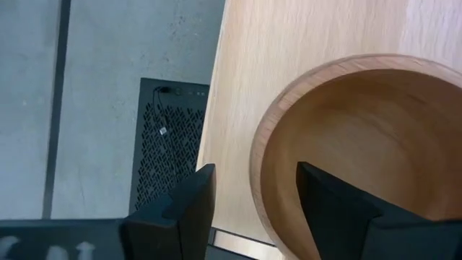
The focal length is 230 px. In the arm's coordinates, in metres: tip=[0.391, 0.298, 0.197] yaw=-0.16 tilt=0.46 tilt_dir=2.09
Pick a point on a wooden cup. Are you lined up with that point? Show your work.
Wooden cup: pixel (362, 144)
Spot straight below the gripper: (254, 173)
Error right in the picture ≈ 0.054 m
Error up in the picture ≈ 0.012 m
Picture right, in the arm's axes = (cos(yaw), sin(yaw)) = (cos(-0.16), sin(-0.16)) = (0.987, -0.159)
Picture up, in the arm's axes = (-sin(yaw), cos(yaw)) = (0.159, 0.987)
Move = error right × picture right + error up × picture up = 0.054 × (0.987, -0.159) + 0.012 × (0.159, 0.987) = (0.055, 0.003) m
Goal = tip + move = (0.391, 0.298) + (0.055, 0.003) = (0.446, 0.301) m
Length of the move = √(0.055² + 0.003²) = 0.055 m
Lined up (within 0.02 m)? 0.055 ≥ 0.02, so no
